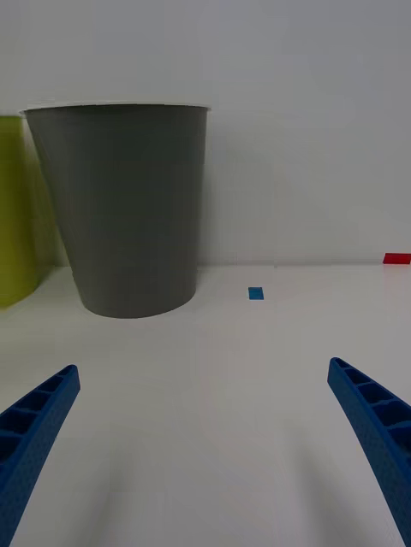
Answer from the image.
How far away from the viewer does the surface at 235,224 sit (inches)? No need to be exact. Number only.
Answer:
21
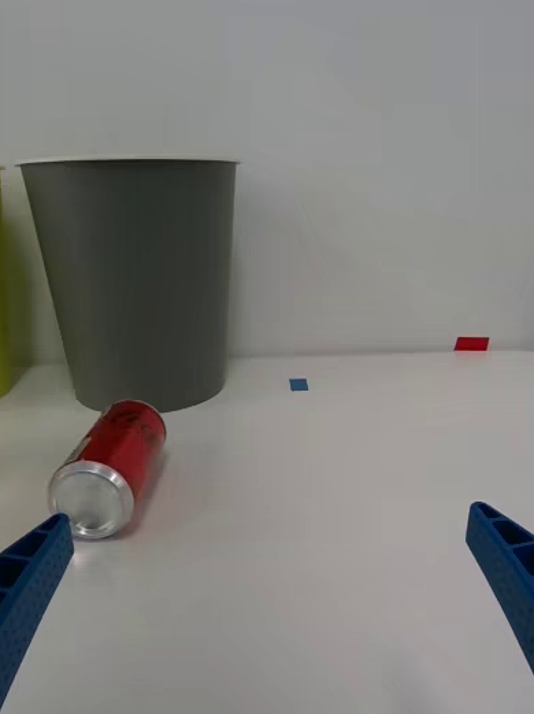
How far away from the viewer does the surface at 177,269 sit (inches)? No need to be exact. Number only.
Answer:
19
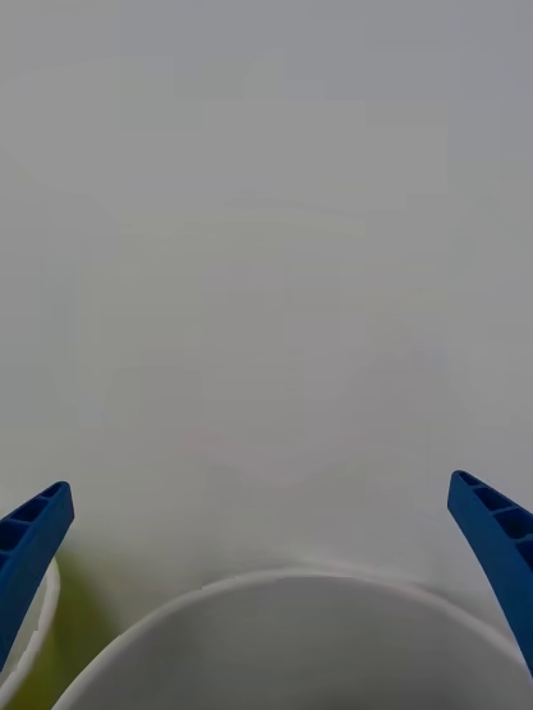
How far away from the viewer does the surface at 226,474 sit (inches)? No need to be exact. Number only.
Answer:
10
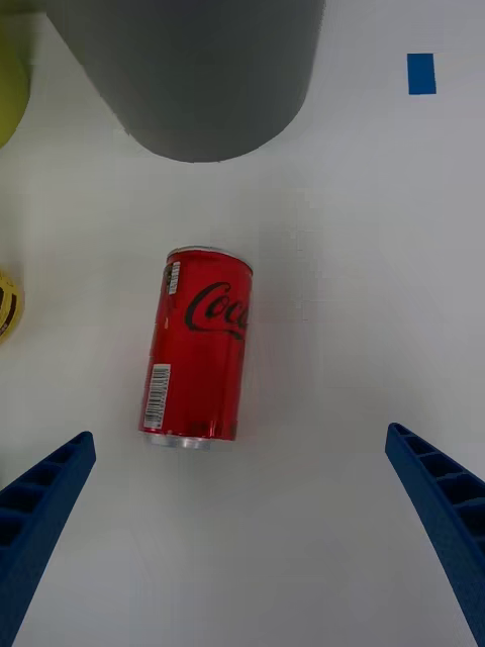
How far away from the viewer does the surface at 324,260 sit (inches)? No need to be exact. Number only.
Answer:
10
